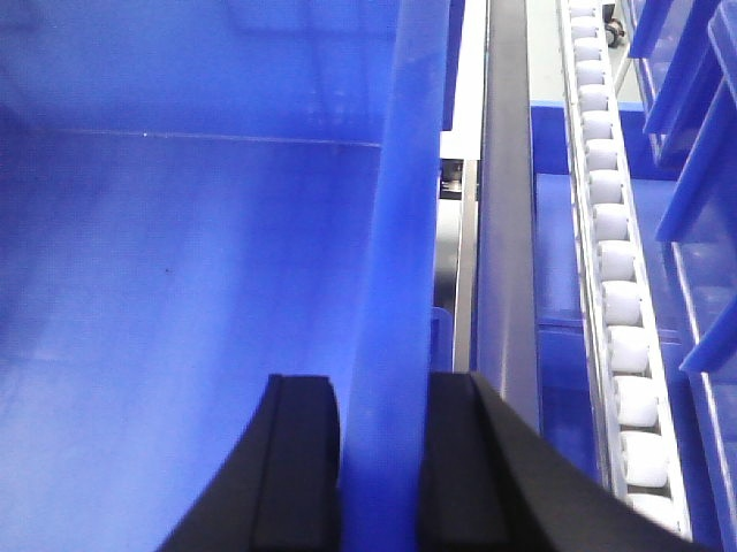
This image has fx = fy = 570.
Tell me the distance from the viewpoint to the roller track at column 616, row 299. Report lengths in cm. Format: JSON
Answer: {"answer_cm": 39.8}
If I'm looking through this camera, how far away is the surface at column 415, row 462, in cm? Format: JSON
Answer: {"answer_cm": 9.5}
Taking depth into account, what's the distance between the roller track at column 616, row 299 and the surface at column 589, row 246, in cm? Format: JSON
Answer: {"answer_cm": 5.2}
